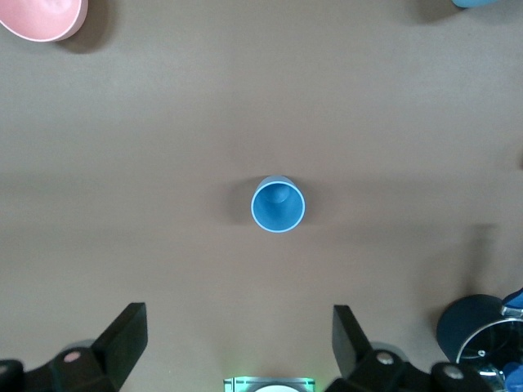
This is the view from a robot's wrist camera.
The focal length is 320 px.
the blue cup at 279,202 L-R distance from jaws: Right by 42 mm.
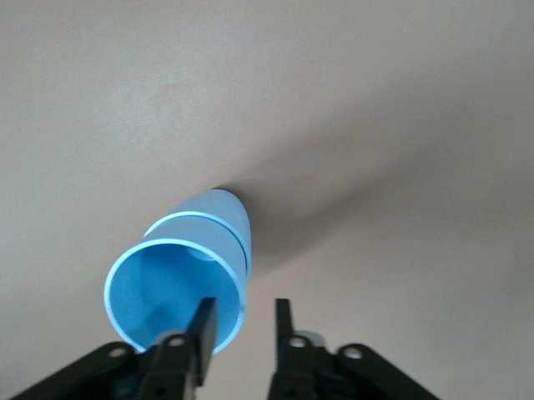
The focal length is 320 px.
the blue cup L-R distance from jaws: Left by 53 mm.
